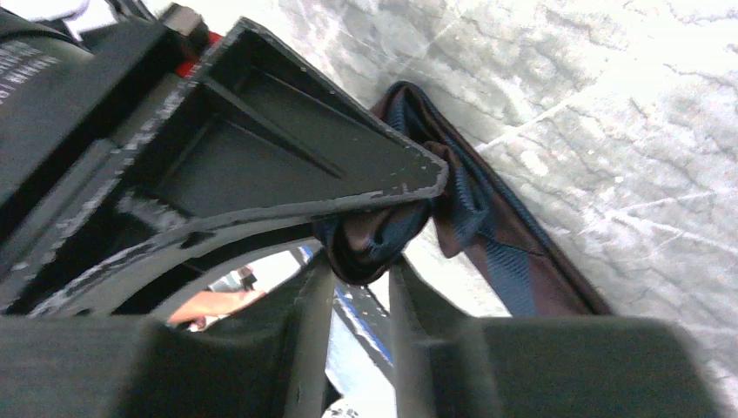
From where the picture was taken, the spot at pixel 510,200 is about 0.134 m away.
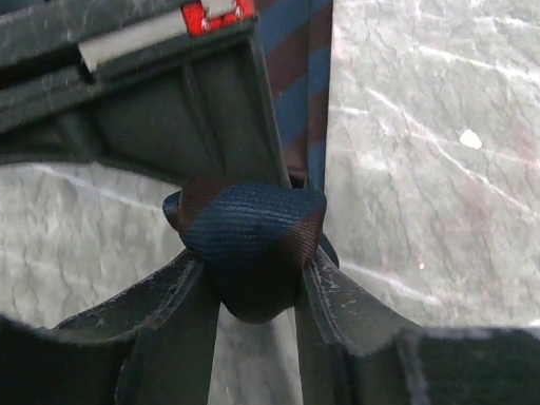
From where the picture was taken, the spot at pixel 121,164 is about 0.148 m away.
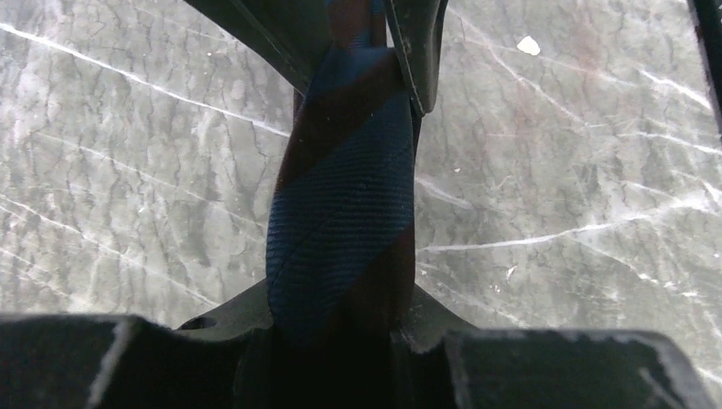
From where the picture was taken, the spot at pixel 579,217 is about 0.155 m away.
